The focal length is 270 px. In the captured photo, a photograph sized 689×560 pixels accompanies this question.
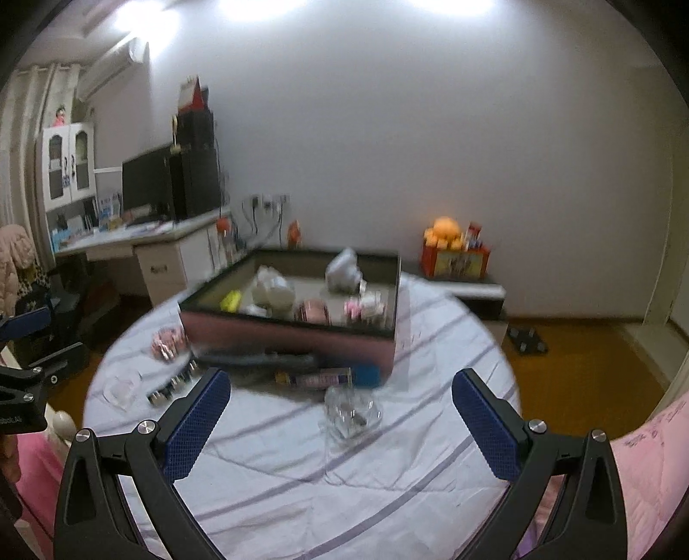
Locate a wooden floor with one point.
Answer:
[581,371]

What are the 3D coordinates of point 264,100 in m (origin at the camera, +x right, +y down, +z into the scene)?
(-0.404, -1.051, 1.103)

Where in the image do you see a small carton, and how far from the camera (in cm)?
(323, 379), 24.0 cm

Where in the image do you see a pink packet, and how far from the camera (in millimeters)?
(166, 340), 289 millimeters

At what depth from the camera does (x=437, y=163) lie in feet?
3.88

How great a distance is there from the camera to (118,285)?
1.85m

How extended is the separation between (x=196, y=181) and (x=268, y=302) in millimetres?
1104

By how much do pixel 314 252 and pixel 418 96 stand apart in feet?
3.84

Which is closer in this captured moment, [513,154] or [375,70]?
[375,70]

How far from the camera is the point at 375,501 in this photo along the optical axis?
0.478 ft

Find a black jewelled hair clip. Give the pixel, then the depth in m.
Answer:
[172, 384], 0.236 m

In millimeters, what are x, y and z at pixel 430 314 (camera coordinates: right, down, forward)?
(133, 28, 373)

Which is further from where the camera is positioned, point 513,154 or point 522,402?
point 513,154

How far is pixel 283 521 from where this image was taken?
130 mm

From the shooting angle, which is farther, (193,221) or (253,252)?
(193,221)

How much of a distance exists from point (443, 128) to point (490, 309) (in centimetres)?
93.8

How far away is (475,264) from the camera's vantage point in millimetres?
1187

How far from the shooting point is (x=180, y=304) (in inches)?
12.04

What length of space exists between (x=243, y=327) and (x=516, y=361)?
145.6 centimetres

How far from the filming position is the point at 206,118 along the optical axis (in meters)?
1.03

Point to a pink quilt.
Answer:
[646,452]

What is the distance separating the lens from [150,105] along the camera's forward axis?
1.10 meters

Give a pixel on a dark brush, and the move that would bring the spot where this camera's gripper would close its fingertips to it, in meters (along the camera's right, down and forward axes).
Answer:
[259,360], offset (-0.082, 0.029, 0.125)
